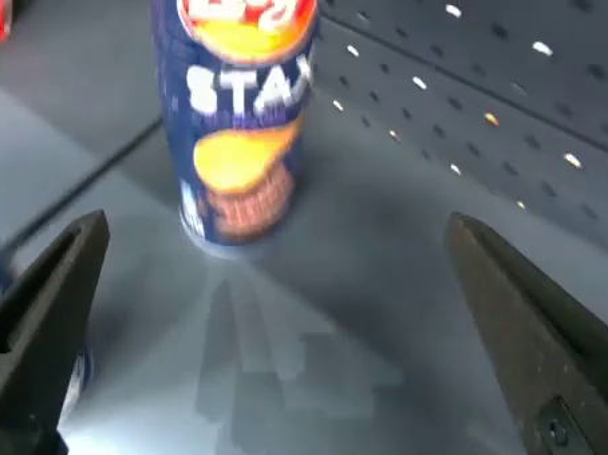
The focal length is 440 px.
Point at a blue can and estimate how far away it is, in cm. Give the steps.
Position in the image: (236, 121)
Edge pixels: (166, 123), (300, 123)
Apparent size = 300 - 166 = 134 px
Real size ≈ 5.4 cm
Distance from the camera = focal length · real size / apparent size = 440 · 5.4 / 134 = 17.7 cm
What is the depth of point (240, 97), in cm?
15.4
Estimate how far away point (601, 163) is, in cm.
24.4
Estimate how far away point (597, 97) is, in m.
0.224
